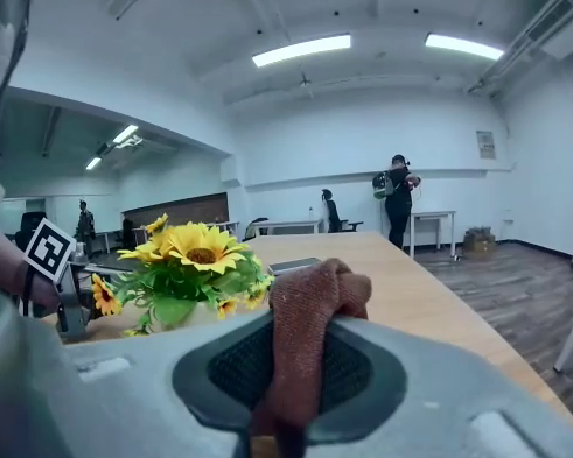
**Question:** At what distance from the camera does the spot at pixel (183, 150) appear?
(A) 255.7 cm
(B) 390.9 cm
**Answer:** (B)

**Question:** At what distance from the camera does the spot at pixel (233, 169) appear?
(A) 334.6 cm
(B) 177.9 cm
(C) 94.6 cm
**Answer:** (A)

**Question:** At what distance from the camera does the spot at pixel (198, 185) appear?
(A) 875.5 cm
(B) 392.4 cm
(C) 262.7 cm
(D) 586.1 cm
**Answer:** (B)

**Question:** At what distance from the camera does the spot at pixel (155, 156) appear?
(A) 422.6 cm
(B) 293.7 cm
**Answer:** (A)

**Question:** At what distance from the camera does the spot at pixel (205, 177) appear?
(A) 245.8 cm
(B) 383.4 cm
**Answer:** (B)

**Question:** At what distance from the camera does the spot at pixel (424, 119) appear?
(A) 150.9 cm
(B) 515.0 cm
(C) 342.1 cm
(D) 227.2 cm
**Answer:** (D)

